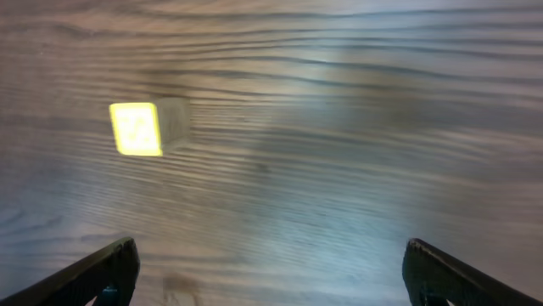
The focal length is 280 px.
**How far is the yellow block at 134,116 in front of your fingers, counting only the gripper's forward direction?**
72 mm

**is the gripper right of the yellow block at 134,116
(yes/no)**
Yes

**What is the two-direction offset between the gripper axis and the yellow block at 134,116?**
Left by 74 mm, up by 27 mm

